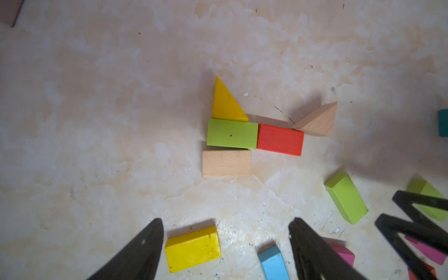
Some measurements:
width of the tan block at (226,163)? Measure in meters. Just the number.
0.031
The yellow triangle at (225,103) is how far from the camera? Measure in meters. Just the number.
0.169
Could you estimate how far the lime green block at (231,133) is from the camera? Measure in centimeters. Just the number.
18.5
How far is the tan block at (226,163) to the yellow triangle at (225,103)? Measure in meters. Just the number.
0.064
